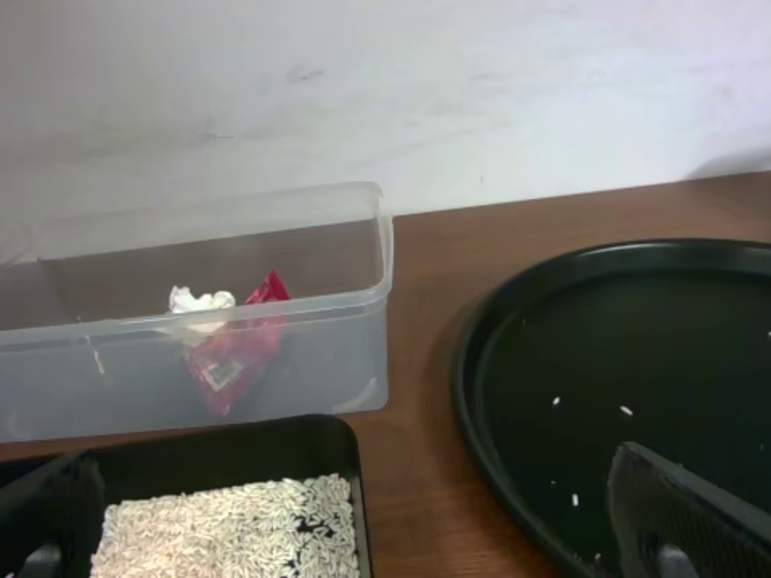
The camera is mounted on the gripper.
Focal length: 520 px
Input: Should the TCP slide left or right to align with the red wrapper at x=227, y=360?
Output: left
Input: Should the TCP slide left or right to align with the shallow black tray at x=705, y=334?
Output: right
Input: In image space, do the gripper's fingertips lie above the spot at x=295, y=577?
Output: yes
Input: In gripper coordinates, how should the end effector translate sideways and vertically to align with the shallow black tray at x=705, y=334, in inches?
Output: right: 9.6 inches, then down: 4.6 inches
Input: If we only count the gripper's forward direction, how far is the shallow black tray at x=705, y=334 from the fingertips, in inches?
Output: 9.6 inches
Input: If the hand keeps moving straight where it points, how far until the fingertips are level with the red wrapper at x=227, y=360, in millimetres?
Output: 188 millimetres
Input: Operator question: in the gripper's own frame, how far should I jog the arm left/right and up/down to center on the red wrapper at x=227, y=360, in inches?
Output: left: 3.1 inches, then down: 4.0 inches
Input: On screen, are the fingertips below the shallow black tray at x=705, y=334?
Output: yes
